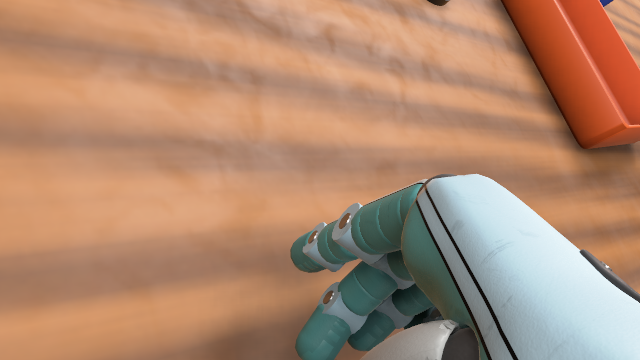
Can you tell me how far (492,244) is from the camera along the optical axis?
0.10 meters

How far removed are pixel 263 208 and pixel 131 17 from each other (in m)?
0.12

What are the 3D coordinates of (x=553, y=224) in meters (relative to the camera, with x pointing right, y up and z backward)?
(0.197, -0.038, -0.445)

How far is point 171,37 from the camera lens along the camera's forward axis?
273 mm

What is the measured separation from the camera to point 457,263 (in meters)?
0.11

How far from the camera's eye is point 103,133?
8.87 inches

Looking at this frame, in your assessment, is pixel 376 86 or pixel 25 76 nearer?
pixel 25 76

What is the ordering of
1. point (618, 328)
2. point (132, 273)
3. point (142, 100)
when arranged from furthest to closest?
point (142, 100) > point (132, 273) > point (618, 328)

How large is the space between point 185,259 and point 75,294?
0.05 metres

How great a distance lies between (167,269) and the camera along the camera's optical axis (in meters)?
0.22

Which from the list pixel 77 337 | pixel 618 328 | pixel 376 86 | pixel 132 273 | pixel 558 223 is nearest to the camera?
pixel 618 328

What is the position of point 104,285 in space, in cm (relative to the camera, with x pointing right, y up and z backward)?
(-8.1, -4.0, -19.8)

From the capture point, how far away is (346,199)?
30.1 centimetres

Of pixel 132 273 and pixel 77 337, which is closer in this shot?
pixel 77 337

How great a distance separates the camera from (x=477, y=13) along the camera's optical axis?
54.6 centimetres

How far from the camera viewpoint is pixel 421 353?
9.6 centimetres

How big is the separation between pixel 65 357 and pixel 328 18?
0.28m

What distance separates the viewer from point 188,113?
258mm

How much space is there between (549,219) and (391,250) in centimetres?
32.6

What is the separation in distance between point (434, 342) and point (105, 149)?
174 millimetres

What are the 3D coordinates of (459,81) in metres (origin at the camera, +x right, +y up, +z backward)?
(0.120, 0.085, -0.453)
